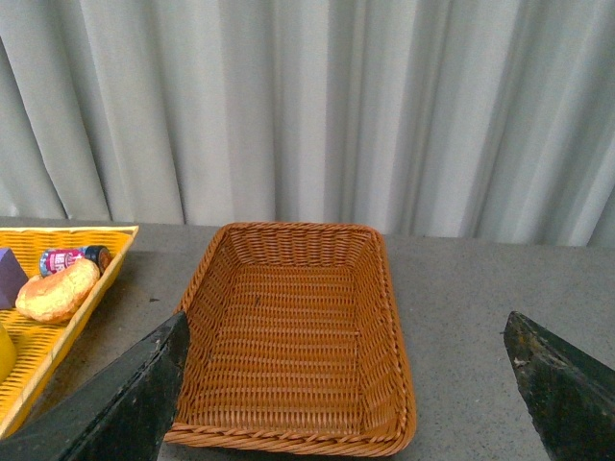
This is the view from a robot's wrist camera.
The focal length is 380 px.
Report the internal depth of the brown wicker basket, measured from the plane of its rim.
5.4 cm
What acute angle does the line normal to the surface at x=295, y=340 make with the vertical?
1 deg
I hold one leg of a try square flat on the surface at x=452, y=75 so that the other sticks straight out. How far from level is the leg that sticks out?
3 deg
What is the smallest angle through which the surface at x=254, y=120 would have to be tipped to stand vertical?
2 deg
